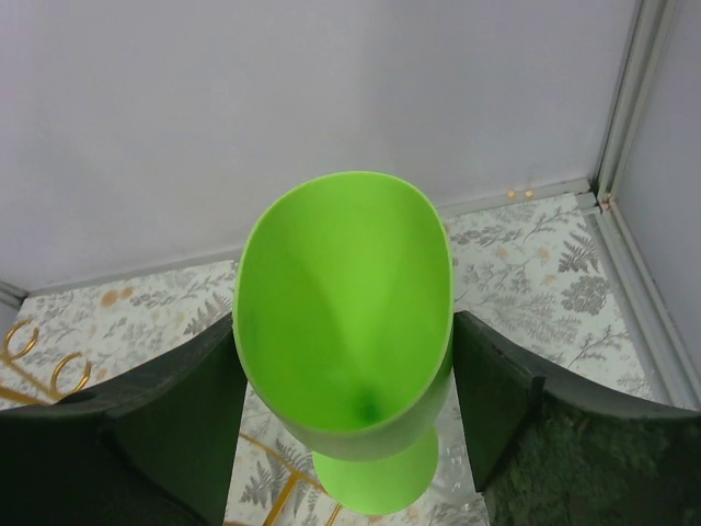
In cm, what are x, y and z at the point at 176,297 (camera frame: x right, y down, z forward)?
(-32.8, 5.5, 79.0)

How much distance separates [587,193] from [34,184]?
87.3 centimetres

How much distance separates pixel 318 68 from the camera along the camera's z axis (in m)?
0.519

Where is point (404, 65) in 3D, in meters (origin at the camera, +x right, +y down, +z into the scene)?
(0.061, -0.246, 0.518)

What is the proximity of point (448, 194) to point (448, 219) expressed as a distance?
0.044m

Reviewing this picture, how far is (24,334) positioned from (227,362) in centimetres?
98.4

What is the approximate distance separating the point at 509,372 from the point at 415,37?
1.615ft

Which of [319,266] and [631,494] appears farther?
[319,266]

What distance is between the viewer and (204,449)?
0.327 ft

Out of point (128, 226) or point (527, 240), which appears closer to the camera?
point (527, 240)

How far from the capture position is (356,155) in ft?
2.088

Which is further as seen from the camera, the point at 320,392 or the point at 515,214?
the point at 515,214

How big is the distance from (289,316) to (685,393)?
535 millimetres

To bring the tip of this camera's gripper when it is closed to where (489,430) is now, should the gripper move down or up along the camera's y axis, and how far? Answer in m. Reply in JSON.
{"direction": "down", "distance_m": 0.022}

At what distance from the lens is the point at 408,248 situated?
0.550 ft

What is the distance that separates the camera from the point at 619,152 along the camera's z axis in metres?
0.609

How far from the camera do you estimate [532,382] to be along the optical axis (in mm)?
84

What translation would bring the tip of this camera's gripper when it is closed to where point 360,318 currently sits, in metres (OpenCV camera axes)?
(0.004, 0.004, 0.047)

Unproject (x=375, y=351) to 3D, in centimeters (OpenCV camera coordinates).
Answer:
(1.0, 3.9, 20.1)

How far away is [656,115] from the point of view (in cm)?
50.5

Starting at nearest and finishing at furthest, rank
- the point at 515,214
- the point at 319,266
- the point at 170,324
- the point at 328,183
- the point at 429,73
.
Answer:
the point at 328,183 → the point at 319,266 → the point at 429,73 → the point at 515,214 → the point at 170,324

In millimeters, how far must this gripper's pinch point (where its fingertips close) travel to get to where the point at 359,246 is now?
38

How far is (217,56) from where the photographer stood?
1.647 feet

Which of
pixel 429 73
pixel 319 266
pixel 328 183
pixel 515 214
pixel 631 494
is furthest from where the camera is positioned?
pixel 515 214

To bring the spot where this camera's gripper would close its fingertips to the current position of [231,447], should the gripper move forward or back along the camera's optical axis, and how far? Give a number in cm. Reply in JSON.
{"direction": "back", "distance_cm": 2.9}

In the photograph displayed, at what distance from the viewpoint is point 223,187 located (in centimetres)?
68.7

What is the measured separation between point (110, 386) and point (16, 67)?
0.611 metres
